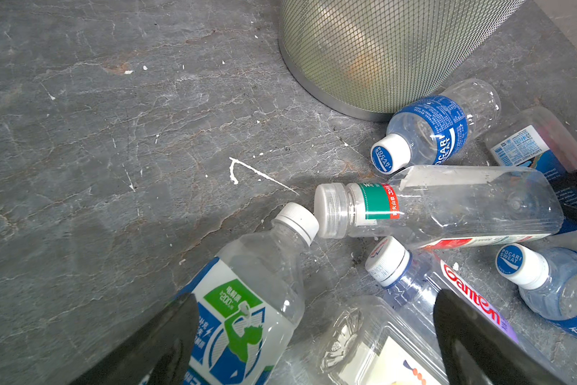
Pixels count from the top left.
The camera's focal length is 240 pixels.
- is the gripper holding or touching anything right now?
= nothing clearly in its grip
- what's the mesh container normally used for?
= holding waste or rubbish
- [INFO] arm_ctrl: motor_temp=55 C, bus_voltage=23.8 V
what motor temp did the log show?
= 55 C
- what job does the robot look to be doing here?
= It looks like it's picking up empty plastic bottles, maybe to put them in the mesh bin.
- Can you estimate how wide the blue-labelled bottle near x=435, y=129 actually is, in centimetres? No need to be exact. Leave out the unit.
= 6
